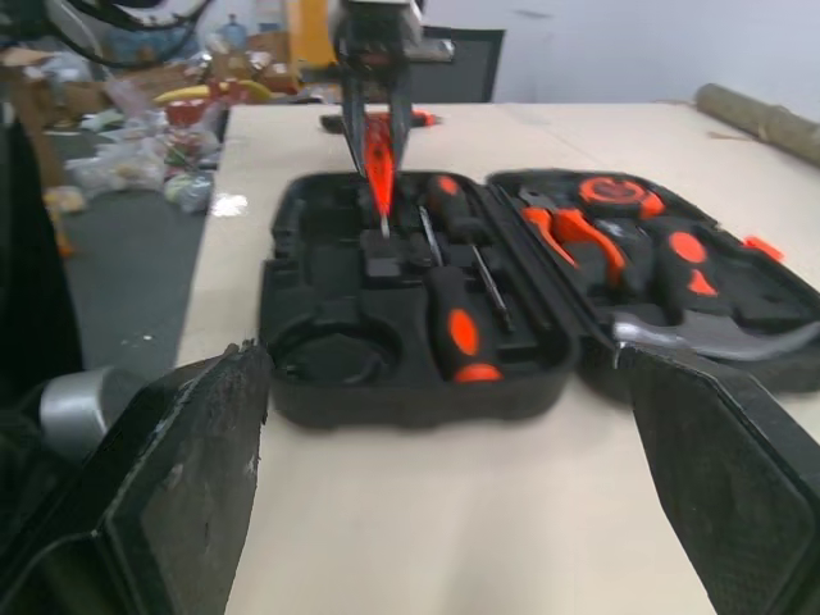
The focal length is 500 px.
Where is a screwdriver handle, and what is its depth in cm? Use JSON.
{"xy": [463, 349], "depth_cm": 23.2}
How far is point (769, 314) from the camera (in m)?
0.272
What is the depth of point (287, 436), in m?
0.218
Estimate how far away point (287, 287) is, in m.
0.269
